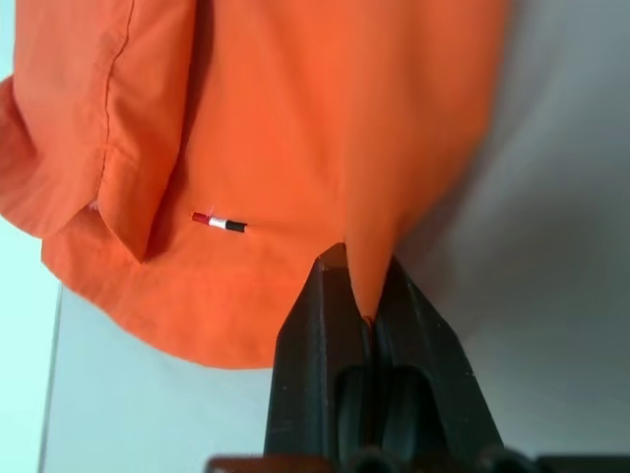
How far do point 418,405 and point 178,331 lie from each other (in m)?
0.114

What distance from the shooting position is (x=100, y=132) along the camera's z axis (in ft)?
0.466

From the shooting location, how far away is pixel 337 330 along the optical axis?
6.3 cm

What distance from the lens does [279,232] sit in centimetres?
12.6

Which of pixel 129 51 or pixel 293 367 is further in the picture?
pixel 129 51

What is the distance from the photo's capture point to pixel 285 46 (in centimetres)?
12.3

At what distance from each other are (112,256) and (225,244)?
0.201 ft

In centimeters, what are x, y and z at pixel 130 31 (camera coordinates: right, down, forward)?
(-7.2, -7.8, 14.8)

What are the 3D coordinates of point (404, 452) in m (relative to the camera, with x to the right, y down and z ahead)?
(0.015, 0.036, 0.064)

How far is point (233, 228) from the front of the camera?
0.140 metres

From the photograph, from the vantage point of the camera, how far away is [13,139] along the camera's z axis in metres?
0.193

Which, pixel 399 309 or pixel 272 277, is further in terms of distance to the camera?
pixel 272 277

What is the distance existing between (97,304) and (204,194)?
75 mm

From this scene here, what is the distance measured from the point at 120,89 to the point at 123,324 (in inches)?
3.77

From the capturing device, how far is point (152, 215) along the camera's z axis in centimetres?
15.5

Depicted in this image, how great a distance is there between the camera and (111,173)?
0.141m

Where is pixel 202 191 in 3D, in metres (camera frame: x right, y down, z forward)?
(-0.044, -0.016, 0.150)

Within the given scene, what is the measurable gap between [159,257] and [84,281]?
0.043m

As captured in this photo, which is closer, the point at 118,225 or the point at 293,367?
the point at 293,367

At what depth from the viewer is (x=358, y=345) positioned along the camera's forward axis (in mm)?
62

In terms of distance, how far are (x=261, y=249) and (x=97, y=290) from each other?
0.090 meters
